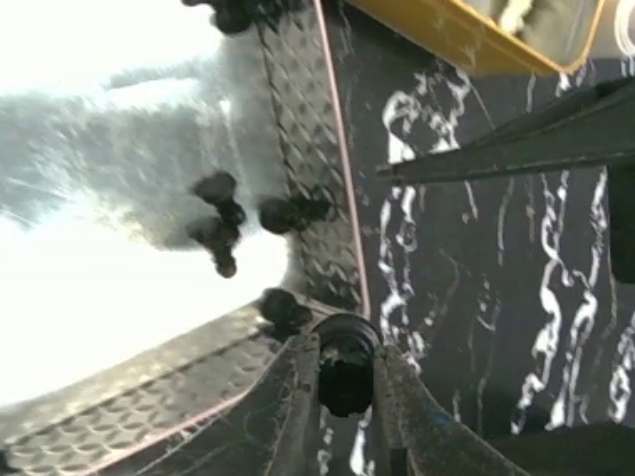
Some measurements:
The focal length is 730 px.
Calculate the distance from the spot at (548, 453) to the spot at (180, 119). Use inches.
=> 7.5 in.
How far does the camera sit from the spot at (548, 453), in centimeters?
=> 19.1 cm.
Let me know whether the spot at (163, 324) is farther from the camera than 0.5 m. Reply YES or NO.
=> NO.
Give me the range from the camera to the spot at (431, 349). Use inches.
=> 16.0 in.
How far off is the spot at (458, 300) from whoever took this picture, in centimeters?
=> 41.5 cm.
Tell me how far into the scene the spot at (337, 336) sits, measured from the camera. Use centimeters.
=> 15.1 cm.
